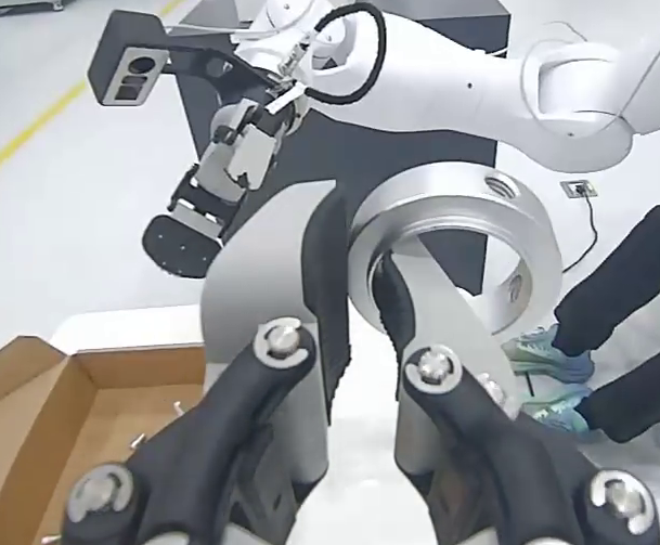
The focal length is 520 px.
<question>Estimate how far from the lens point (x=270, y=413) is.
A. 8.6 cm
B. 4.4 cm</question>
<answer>A</answer>
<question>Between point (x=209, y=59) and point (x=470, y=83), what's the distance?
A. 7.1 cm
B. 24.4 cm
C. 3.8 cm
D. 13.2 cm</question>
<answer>B</answer>
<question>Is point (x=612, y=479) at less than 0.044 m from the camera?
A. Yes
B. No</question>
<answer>B</answer>
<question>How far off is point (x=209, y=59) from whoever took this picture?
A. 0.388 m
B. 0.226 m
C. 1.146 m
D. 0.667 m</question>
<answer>A</answer>
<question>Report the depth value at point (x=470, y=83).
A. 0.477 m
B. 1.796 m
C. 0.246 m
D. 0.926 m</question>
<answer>A</answer>
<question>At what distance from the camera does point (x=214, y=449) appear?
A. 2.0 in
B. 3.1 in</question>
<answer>B</answer>
